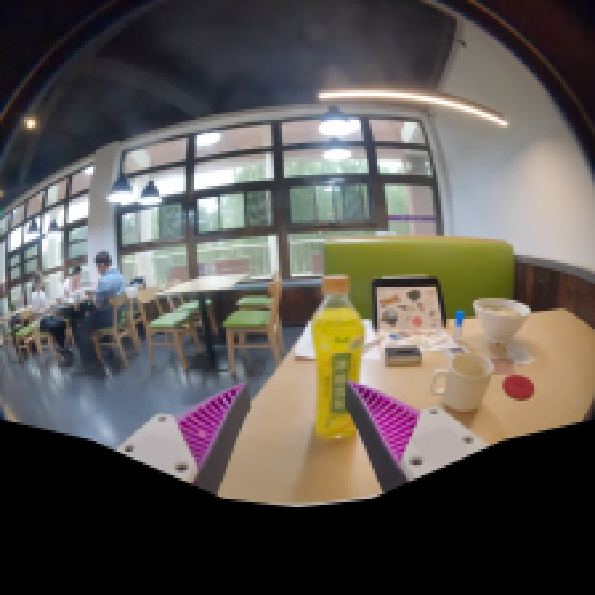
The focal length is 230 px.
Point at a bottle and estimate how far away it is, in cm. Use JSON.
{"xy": [338, 330], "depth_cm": 24.7}
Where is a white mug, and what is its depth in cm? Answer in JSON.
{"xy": [476, 381], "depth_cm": 25.2}
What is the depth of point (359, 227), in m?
3.052
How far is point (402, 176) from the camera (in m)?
2.766
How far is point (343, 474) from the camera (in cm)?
21.7
